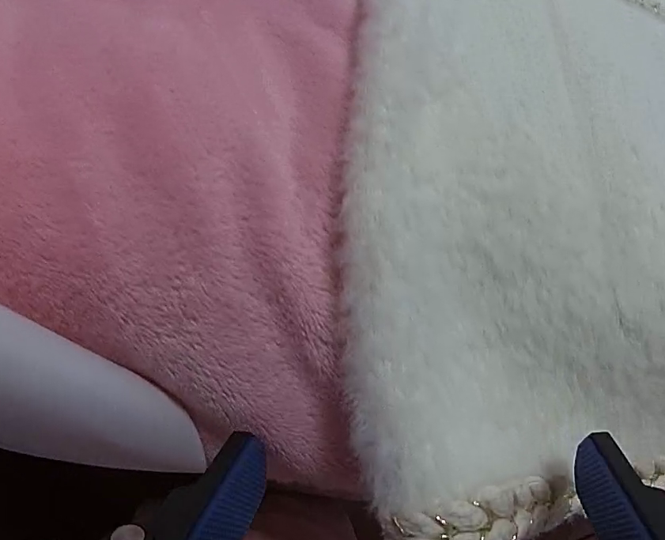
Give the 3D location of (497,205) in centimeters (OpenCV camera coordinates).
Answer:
(4.1, -1.7, 11.7)

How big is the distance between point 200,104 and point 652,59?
167 mm

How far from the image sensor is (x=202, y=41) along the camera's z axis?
13.0 centimetres

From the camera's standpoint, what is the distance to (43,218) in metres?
0.106

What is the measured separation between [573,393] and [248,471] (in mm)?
82

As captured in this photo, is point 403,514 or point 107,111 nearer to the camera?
point 403,514

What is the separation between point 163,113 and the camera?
0.393 feet

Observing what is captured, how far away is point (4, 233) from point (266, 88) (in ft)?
0.257

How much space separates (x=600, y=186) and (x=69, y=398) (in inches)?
5.65

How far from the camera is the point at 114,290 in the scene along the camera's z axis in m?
0.104

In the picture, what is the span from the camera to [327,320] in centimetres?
10.8

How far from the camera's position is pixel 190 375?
0.347ft

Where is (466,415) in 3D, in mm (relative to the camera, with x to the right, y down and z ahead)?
(29, 32, 101)

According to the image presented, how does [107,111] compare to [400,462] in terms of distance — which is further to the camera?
[107,111]

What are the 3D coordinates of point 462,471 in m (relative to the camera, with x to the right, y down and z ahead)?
(0.028, 0.044, 0.097)

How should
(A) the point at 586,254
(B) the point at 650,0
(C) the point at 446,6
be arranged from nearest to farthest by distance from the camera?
(A) the point at 586,254, (C) the point at 446,6, (B) the point at 650,0

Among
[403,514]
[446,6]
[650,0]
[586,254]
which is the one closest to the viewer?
[403,514]

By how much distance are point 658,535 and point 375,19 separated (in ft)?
0.492

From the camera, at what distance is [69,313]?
10.2 cm

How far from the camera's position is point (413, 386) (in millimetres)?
101

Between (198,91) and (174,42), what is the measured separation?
23mm

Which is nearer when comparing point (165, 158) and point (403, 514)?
point (403, 514)

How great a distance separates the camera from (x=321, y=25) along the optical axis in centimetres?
13.6
